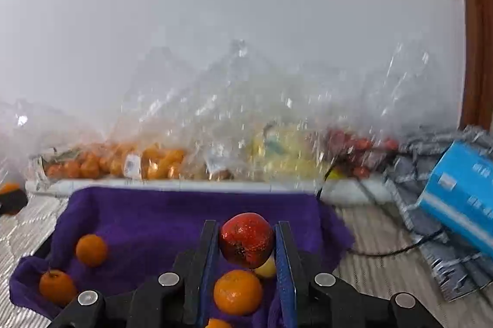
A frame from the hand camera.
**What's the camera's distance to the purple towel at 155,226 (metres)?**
That's 0.324 metres.

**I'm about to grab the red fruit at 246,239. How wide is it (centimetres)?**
Approximately 2.4 centimetres.

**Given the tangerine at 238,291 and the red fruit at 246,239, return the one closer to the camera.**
The red fruit is closest.

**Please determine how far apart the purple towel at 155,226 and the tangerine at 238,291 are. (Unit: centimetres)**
Estimated: 16.8 centimetres.

